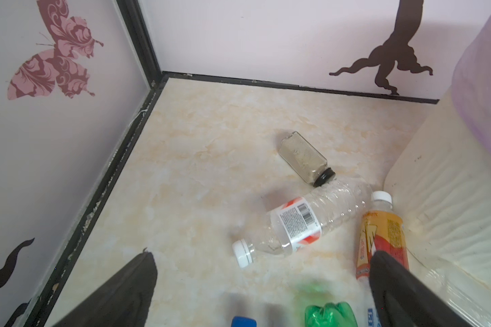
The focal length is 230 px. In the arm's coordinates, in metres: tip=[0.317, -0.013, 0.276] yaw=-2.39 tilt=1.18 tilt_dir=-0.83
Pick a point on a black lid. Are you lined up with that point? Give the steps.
Black lid: at (324, 178)
Spot straight below the gripper: (252, 317)
Offset right in the picture ≈ 0.117 m
Offset up in the picture ≈ 0.178 m
Picture right, in the arm's axes = (cos(yaw), sin(yaw)) = (cos(-2.39), sin(-2.39)) = (-0.731, -0.683)
Picture up, in the arm's axes = (-sin(yaw), cos(yaw)) = (0.683, -0.731)
Move = offset right * picture right + offset up * picture up = 0.117 * (-0.731, -0.683) + 0.178 * (0.683, -0.731) = (0.036, -0.210) m
New position = tip + move = (0.317, -0.013) + (0.036, -0.210) = (0.353, -0.223) m
Length of the move = sqrt(0.036^2 + (-0.210)^2) = 0.213 m
Lined up (within 0.02 m)? 0.213 >= 0.02, so no
